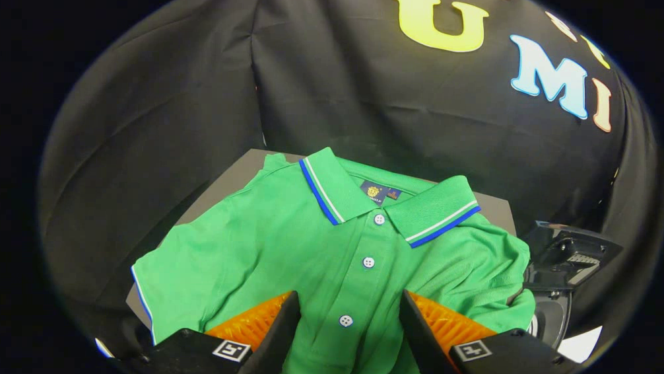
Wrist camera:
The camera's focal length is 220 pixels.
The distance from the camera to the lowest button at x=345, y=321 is 11.6 centimeters.
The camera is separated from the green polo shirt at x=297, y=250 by 17.0 centimeters.
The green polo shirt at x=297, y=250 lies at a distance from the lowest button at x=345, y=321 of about 7.7 centimeters.
